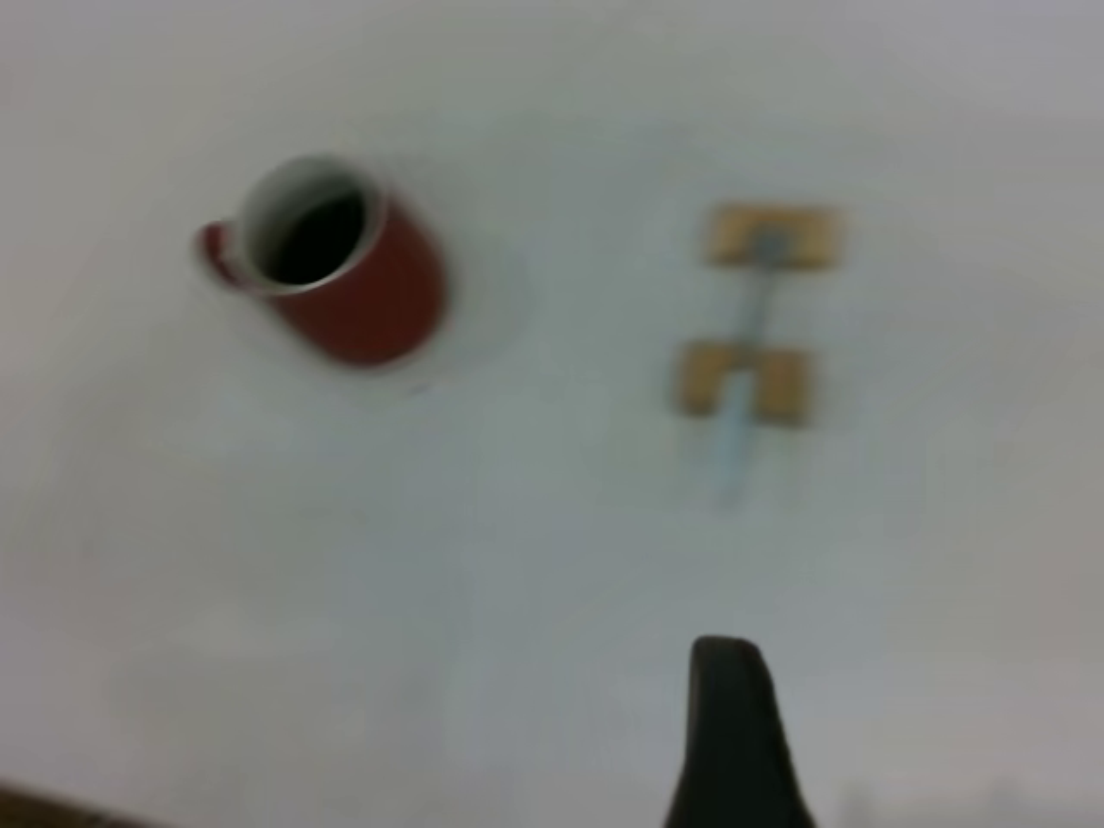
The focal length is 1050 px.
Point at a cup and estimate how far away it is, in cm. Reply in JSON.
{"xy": [319, 242], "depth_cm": 54.8}
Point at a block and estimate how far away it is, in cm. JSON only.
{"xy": [815, 225], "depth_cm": 53.1}
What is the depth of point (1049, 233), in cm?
50.8
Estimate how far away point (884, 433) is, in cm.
48.8
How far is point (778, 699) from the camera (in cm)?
45.6
